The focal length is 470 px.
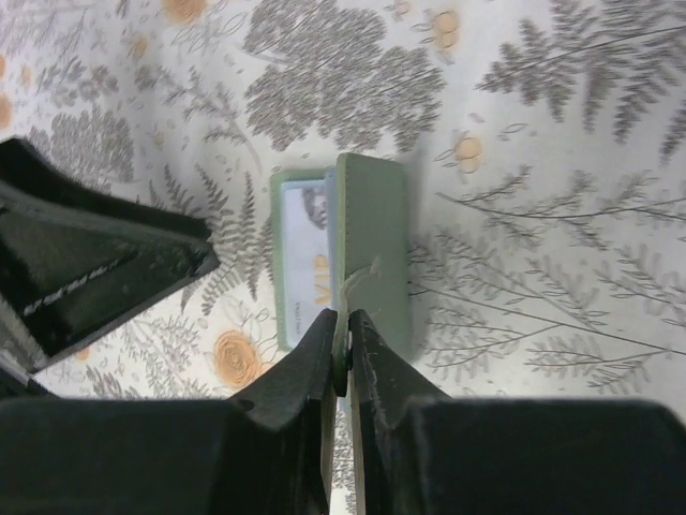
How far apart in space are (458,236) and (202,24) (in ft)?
0.68

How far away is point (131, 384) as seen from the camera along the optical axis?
0.36m

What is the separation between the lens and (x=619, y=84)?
185 millimetres

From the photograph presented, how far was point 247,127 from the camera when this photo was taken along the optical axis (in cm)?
27.9

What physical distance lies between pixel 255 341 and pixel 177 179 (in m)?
0.12

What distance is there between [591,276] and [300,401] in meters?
0.17

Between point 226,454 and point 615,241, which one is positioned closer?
point 226,454

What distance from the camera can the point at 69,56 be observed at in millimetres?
359

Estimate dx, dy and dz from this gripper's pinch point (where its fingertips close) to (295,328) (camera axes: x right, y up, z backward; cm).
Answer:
(-2.7, -2.0, -11.1)

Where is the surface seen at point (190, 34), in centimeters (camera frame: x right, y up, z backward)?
(-9.7, 14.2, -29.6)

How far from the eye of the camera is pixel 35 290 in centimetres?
18.5

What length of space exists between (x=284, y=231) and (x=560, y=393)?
6.34 inches

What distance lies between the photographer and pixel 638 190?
18.5 centimetres

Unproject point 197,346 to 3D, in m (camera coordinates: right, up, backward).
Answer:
(-0.099, -0.060, -0.316)

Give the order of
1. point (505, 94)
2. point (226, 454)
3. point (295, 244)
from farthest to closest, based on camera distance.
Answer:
point (295, 244) > point (505, 94) > point (226, 454)

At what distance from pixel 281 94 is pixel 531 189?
14.7cm

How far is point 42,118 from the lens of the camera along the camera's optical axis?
15.10 inches

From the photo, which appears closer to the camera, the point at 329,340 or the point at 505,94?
the point at 329,340

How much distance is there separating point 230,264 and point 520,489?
10.93 inches

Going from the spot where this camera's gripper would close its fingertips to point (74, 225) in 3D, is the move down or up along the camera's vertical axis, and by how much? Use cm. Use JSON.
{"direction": "up", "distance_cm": 3.3}

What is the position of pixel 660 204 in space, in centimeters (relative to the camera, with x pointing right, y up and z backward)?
(12.6, 2.1, -18.2)

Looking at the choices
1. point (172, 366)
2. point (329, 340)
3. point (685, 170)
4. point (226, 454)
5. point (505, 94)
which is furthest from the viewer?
point (172, 366)

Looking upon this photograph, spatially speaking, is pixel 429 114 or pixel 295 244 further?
pixel 295 244

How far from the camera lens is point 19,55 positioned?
15.43 inches

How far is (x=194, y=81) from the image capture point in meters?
0.30

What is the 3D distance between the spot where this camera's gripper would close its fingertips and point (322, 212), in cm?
10.7

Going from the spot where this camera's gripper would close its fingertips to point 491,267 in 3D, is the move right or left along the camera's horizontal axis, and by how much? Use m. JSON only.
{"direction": "right", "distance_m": 0.069}
